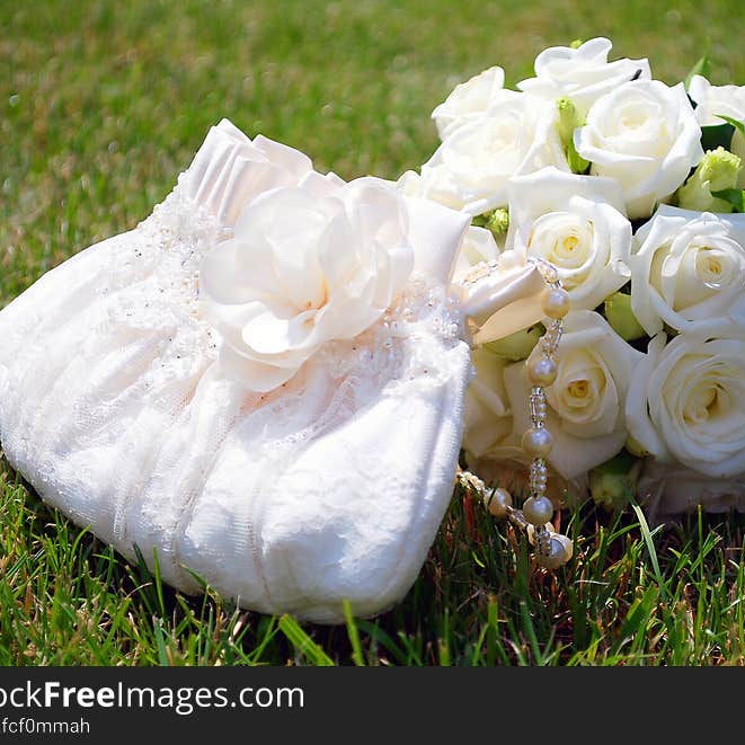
- Looking at this picture, how long is the fabric rose on purse at (304, 273)?
- around 0.093 meters
- The fabric rose on purse at (304, 273) is how far from the camera?
- Around 0.708 meters.
